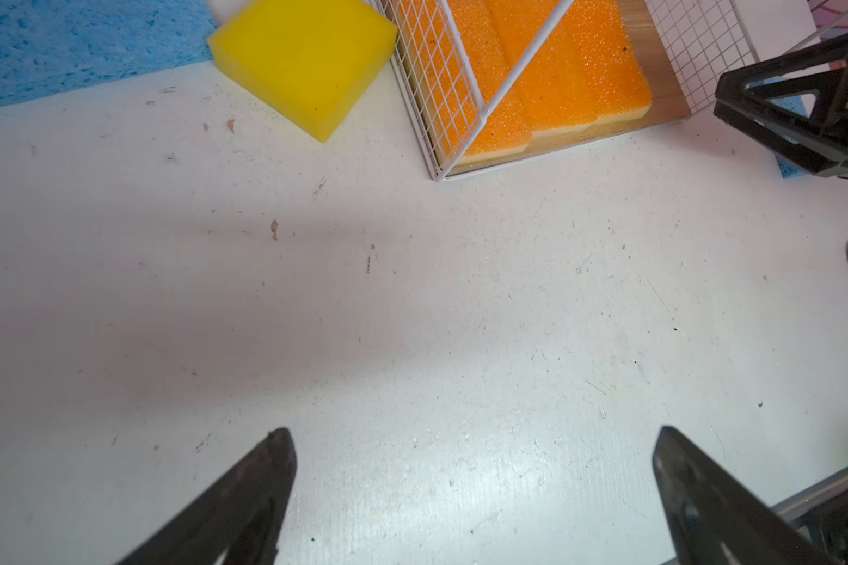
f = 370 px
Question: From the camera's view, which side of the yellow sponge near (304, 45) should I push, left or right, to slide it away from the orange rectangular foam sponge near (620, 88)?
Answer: right

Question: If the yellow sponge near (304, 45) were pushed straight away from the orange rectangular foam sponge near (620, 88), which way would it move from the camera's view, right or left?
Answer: left

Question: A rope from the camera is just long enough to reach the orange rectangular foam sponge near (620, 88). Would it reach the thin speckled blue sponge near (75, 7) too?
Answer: yes

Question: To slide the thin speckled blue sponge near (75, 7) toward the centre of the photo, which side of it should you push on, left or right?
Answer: left

